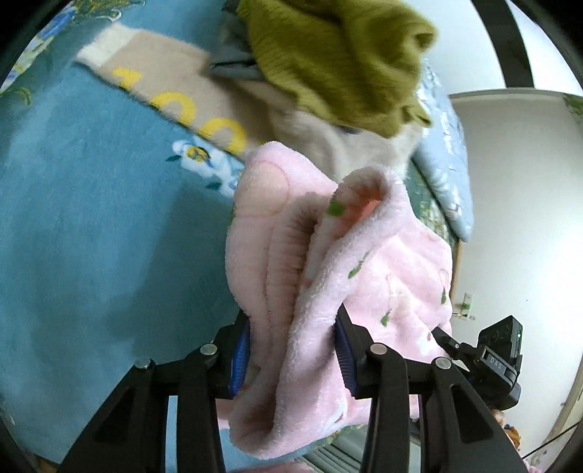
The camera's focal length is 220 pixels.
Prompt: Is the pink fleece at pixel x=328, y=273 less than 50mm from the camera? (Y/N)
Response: N

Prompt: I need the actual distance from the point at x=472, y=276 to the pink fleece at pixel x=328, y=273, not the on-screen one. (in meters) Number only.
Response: 2.650

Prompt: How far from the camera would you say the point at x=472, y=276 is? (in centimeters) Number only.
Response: 180.9

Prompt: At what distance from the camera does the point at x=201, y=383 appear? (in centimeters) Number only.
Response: 6.2

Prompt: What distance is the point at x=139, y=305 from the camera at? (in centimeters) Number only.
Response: 22.5

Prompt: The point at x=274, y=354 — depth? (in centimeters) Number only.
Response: 10.4

